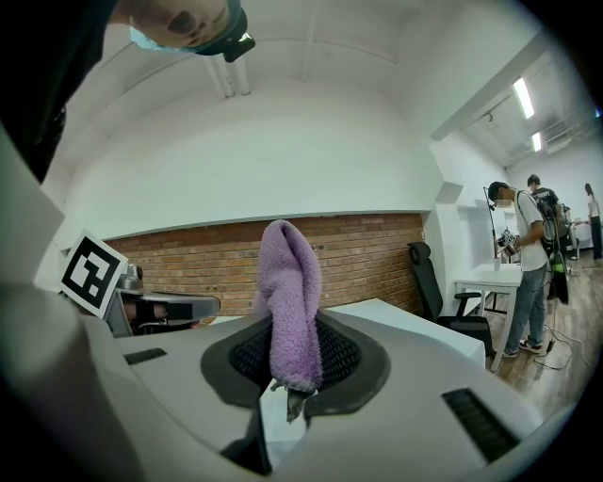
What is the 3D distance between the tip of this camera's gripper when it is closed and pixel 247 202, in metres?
0.871

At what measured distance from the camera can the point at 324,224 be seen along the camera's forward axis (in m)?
1.038

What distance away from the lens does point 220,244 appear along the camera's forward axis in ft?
3.099

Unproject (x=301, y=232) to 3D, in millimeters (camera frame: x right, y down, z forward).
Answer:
(6, -45, 1014)

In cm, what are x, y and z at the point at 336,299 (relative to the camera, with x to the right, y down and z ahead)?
(26.7, 44.8, 97.0)

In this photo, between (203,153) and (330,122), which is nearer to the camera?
(203,153)

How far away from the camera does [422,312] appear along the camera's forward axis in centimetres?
101.4

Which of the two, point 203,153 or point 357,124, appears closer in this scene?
point 203,153

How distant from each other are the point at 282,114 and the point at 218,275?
54.37 inches

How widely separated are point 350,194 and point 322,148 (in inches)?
16.30

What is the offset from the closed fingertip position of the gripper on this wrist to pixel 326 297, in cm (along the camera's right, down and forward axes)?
(19.5, 36.8, 86.0)

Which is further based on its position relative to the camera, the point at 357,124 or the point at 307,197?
the point at 357,124

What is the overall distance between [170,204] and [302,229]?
99.7 centimetres

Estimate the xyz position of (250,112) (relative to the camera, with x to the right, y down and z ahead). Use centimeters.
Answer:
(-42.6, -107.6, 94.3)

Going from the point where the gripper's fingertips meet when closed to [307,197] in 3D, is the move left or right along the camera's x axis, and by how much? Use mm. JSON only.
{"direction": "right", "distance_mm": 56}

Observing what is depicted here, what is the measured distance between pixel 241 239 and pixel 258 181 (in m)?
0.419

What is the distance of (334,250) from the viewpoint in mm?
1018

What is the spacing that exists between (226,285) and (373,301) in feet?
3.466

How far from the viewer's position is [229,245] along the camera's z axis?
0.950 meters

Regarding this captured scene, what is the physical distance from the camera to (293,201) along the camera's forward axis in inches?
35.16

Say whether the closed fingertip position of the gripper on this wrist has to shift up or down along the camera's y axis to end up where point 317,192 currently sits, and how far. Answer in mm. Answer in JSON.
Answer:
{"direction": "up", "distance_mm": 358}

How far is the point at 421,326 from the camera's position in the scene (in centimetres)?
47.3

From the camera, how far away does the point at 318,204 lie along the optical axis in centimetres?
90.8

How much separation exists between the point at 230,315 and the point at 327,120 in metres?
1.727

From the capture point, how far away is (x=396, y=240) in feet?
3.540
